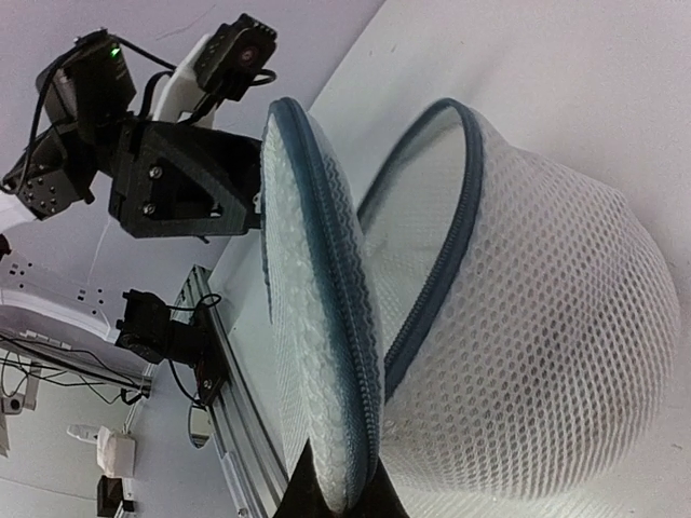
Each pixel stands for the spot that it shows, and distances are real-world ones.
**Please determine how far apart pixel x=278, y=81 and pixel x=130, y=478 are. Tell me briefly.**
Approximately 91.6 centimeters.

**Please give distance of pixel x=193, y=303 from pixel x=634, y=338. Tell me briefly.**
66.6 centimeters

**Which has the lower depth value, pixel x=278, y=81 or pixel x=634, y=338? Tell me briefly.**
Pixel x=634, y=338 is closest.

